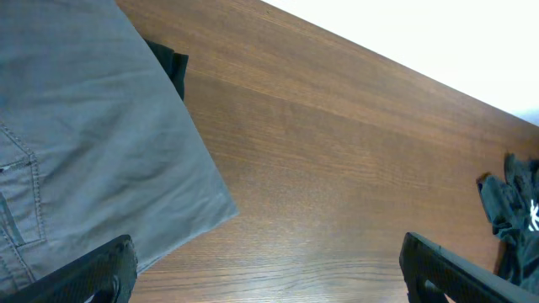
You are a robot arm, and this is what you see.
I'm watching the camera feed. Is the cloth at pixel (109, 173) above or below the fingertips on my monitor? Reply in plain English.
In the image, the cloth at pixel (109, 173) is above the fingertips.
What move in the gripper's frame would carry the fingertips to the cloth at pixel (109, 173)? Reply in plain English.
In the end effector's own frame, reaching the cloth at pixel (109, 173) takes a move of 13.3 centimeters left, 4.3 centimeters down and 12.4 centimeters forward.
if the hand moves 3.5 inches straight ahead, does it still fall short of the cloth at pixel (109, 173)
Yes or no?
yes
